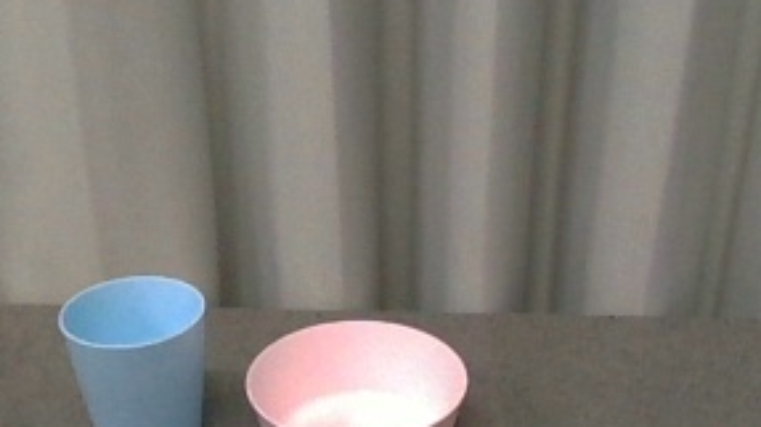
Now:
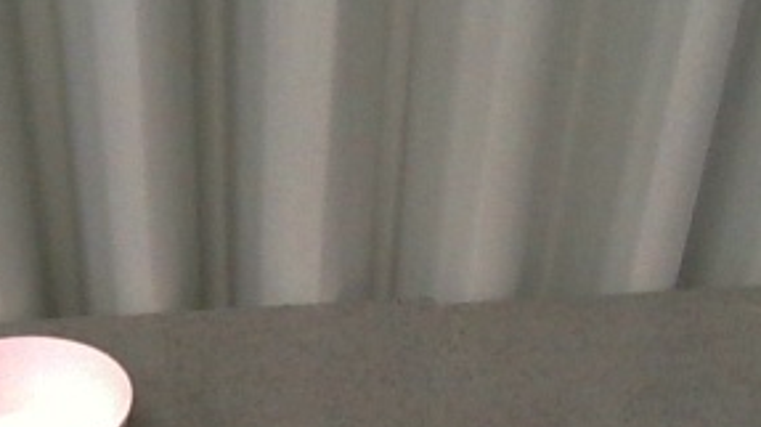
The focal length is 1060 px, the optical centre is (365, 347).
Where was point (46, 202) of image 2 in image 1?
[392, 202]
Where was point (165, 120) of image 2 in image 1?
[511, 128]
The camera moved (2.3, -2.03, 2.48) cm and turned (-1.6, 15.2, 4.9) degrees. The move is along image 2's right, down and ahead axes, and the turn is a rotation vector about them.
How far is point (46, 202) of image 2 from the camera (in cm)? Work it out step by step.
Match in image 1: (392, 202)
Lens distortion: small
With the camera's turn undone = (392, 202) rotated by (1.6, -15.2, -4.9) degrees = (91, 177)
Disparity in x = 91 - 46 = 45 px
Pixels from centre = 91 - 365 = -274 px
Depth = (focal length * move right - pixels from centre * move ahead) / disparity = (1060 * 2.3 - (-274) * 2.48) / 45 = (2438 - (-679.52)) / 45 = 3117.52 / 45 = 69.3 cm
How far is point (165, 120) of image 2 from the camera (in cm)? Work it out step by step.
Match in image 1: (511, 128)
Lens distortion: small
With the camera's turn undone = (511, 128) rotated by (1.6, -15.2, -4.9) degrees = (208, 97)
Disparity in x = 208 - 165 = 43 px
Pixels from centre = 208 - 365 = -157 px
Depth = (focal length * move right - pixels from centre * move ahead) / disparity = (1060 * 2.3 - (-157) * 2.48) / 43 = (2438 - (-389.36)) / 43 = 2827.36 / 43 = 65.8 cm
